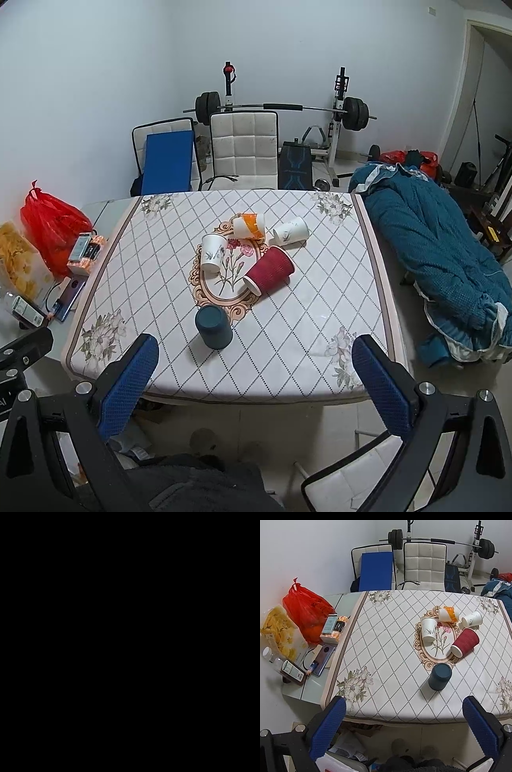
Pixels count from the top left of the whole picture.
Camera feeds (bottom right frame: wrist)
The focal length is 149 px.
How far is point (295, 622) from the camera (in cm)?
55.3
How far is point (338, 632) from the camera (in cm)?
61.7
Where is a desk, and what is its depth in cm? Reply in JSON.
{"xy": [358, 644], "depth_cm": 63.2}
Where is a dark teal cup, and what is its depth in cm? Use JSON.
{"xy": [440, 676], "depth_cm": 43.4}
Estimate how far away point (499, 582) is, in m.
1.442
